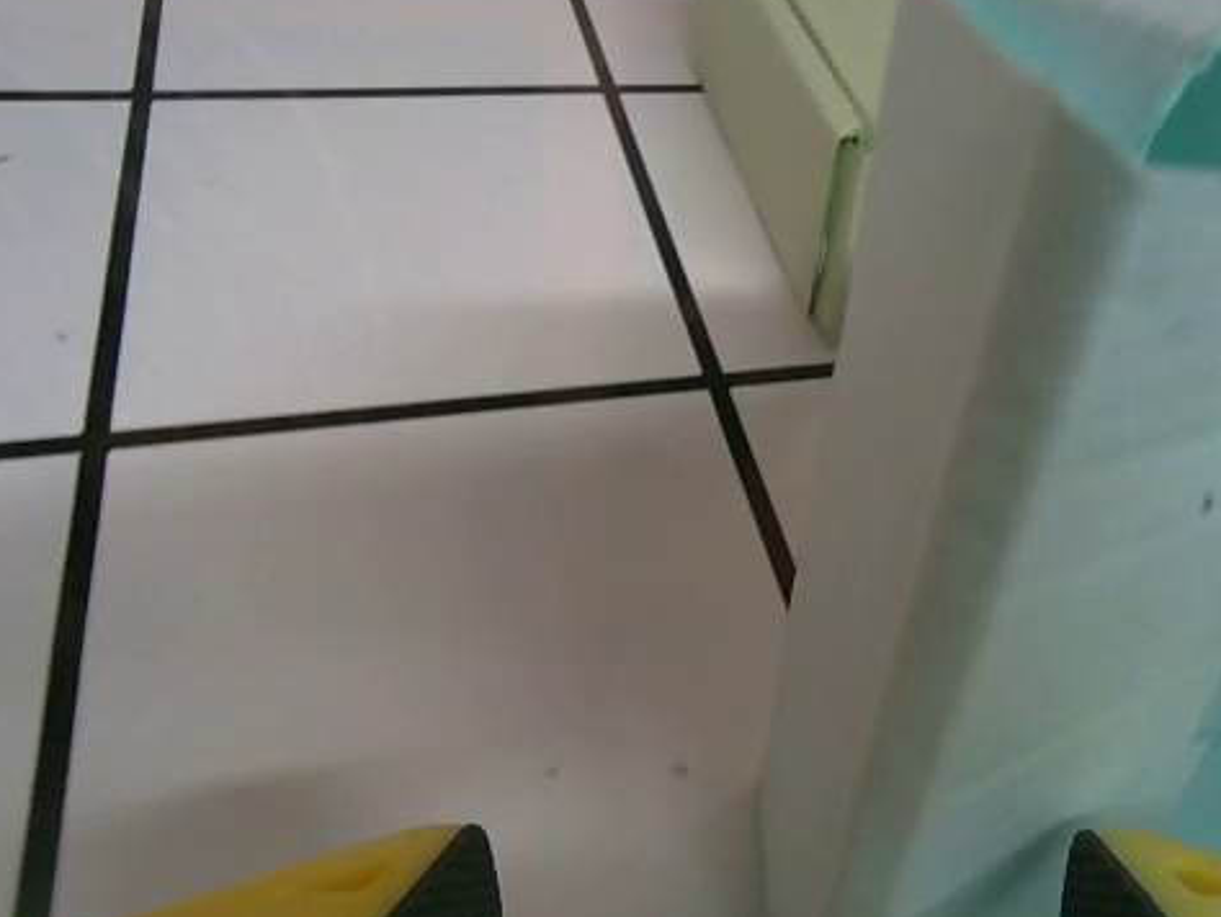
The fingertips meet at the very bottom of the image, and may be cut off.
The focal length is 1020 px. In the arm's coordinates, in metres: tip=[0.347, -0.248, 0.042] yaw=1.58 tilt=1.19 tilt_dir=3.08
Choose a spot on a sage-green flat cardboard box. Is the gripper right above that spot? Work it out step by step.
Sage-green flat cardboard box: at (797, 37)
Going straight down, the gripper lands at: (780, 876)
Gap right in the picture: about 0.002 m
Gap up in the picture: about 0.156 m
Picture right, in the arm's axes = (cos(yaw), sin(yaw)) = (cos(1.58), sin(1.58)) = (-0.009, 1.000)
Picture up, in the arm's axes = (-sin(yaw), cos(yaw)) = (-1.000, -0.009)
Move = gap right * picture right + gap up * picture up = 0.002 * (-0.009, 1.000) + 0.156 * (-1.000, -0.009) = (-0.156, 0.001) m
Target = tip + move = (0.347, -0.248) + (-0.156, 0.001) = (0.191, -0.247) m
Distance to move = sqrt((-0.156)^2 + 0.001^2) = 0.156 m
Lined up (within 0.02 m)? 0.156 >= 0.02, so no
